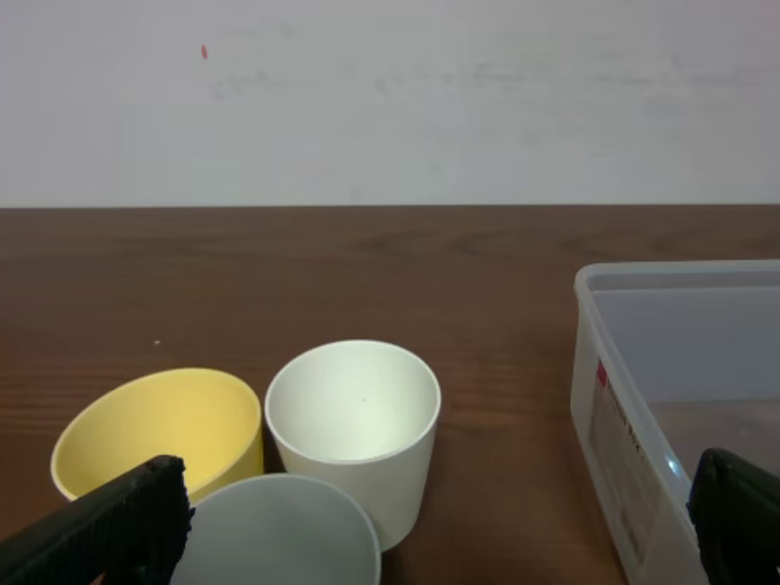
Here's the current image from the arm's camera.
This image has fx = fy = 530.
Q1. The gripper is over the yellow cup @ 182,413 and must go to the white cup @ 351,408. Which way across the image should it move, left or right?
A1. right

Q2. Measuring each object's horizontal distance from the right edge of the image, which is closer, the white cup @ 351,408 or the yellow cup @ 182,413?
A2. the white cup

